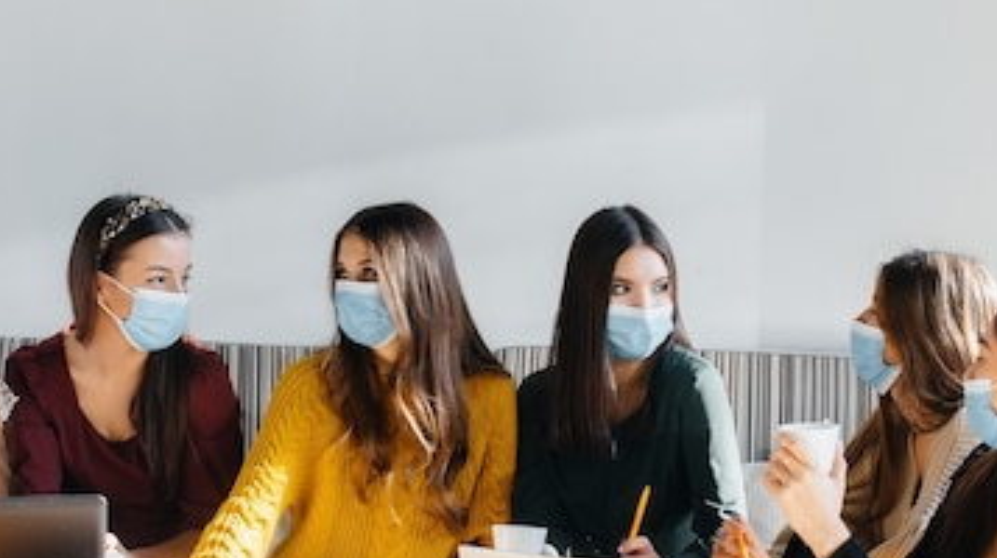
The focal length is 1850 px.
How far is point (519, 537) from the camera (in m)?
2.531
